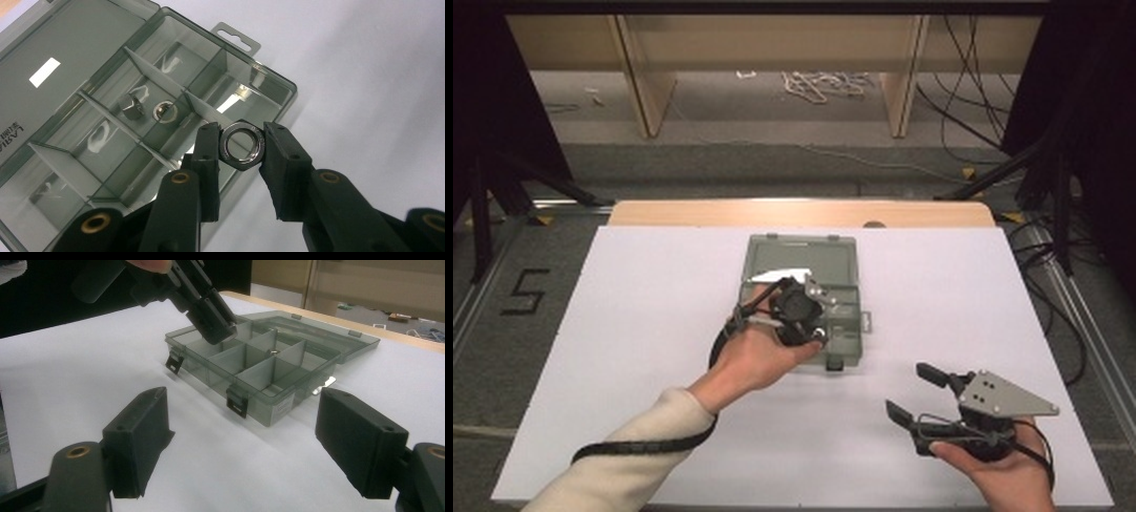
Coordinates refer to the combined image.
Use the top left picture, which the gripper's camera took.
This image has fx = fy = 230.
The steel hex nut near <241, 144> is how far from the camera? 0.18 m
How long would a straight line from the steel hex nut near <241, 144> to the spot at <400, 42> be? 0.18 m
Work out how far the spot at <381, 14> is from the camera's viewpoint. 0.22 m
Looking at this photo, what's the depth of the spot at <400, 42>? 0.21 m
